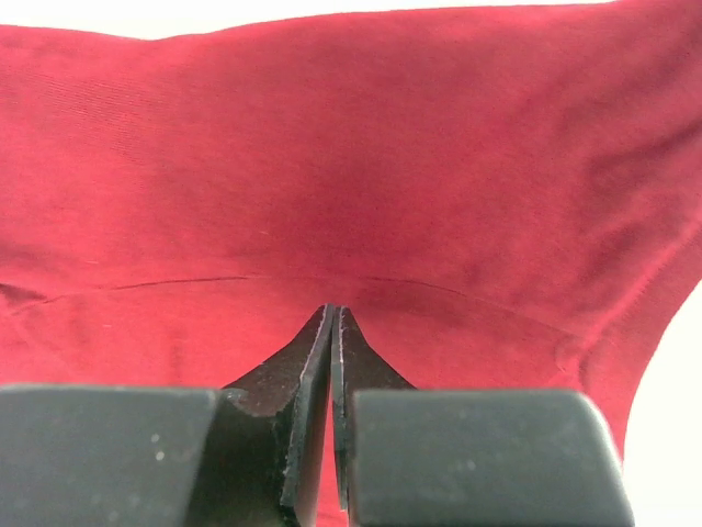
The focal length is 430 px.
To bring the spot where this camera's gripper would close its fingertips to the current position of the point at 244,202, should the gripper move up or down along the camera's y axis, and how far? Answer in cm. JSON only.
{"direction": "up", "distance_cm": 4.1}

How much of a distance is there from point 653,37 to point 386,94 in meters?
0.070

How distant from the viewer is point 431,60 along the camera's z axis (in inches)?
4.72

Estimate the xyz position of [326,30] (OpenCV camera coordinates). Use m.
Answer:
(-0.007, -0.068, 0.121)

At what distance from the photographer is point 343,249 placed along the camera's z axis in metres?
0.158

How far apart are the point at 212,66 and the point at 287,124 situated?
1.12 inches

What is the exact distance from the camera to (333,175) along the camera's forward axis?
5.62 inches

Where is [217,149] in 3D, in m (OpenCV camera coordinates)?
(-0.045, -0.041, 0.145)

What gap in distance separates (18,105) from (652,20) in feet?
0.640

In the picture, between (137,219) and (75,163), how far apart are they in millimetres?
29

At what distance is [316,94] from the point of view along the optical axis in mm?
131

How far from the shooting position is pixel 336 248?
158 mm

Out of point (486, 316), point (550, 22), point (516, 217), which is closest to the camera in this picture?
point (550, 22)

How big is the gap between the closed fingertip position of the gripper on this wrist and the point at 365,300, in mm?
23

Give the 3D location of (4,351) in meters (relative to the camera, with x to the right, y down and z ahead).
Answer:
(-0.175, 0.041, 0.215)

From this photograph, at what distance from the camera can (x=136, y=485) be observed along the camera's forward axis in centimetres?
2.9

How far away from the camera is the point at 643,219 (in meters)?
0.132

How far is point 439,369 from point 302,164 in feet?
0.328

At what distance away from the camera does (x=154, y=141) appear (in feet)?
0.481

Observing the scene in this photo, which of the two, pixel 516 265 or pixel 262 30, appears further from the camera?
pixel 516 265

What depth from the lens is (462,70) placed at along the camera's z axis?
12.0cm

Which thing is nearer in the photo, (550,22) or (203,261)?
(550,22)

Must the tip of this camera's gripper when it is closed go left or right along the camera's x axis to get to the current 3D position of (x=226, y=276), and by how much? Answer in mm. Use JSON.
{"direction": "left", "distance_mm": 44}

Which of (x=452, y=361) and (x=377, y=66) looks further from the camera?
(x=452, y=361)

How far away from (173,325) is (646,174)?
0.185m

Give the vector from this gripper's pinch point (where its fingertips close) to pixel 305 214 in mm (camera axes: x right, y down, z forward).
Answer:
(-10, -36, 3)

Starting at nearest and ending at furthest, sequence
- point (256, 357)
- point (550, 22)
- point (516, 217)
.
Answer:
point (550, 22) → point (516, 217) → point (256, 357)
